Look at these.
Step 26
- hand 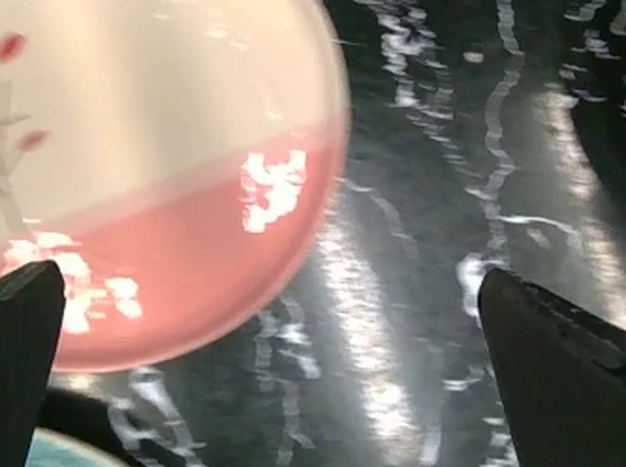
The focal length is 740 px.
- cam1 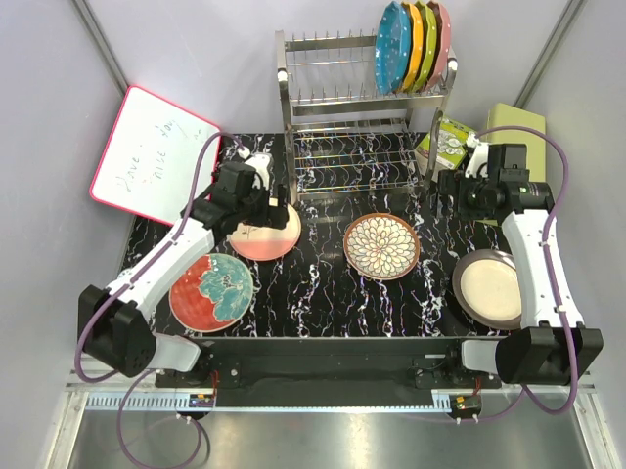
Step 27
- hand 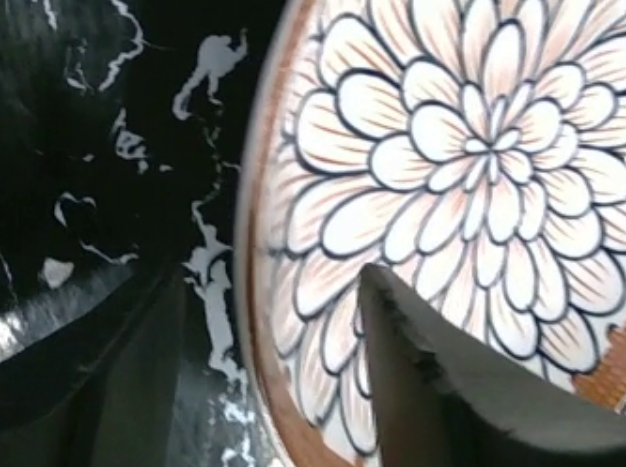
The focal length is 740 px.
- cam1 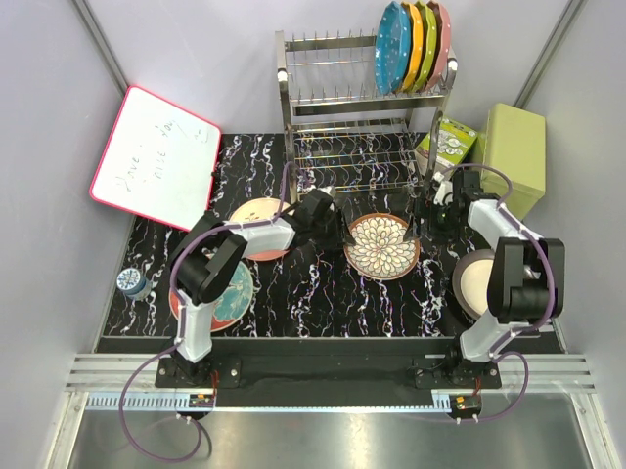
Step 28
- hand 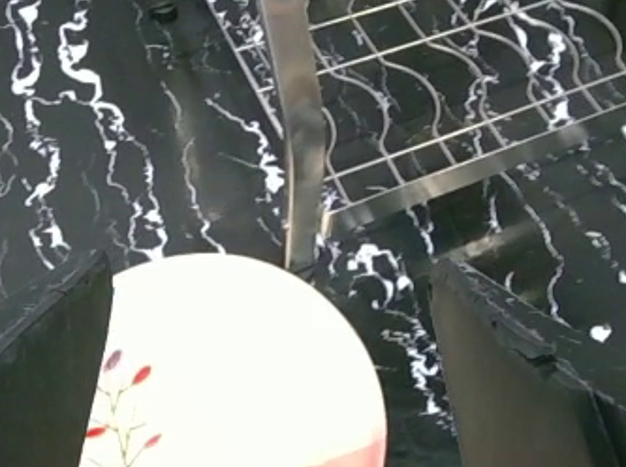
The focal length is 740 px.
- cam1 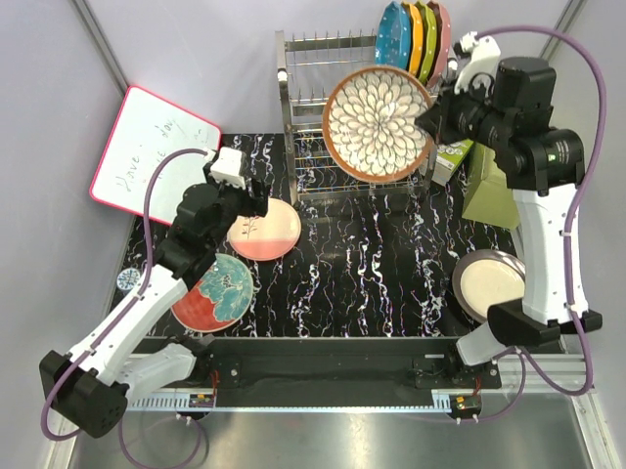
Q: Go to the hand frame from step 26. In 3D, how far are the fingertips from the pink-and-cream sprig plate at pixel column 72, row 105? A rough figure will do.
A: The gap from the gripper tips to the pink-and-cream sprig plate at pixel column 72, row 105 is around 7 inches.
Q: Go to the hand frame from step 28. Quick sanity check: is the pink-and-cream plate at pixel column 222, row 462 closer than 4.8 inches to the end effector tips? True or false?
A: False
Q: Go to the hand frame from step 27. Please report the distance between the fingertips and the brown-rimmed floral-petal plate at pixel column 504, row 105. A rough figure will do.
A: The separation between the fingertips and the brown-rimmed floral-petal plate at pixel column 504, row 105 measures 4 inches.
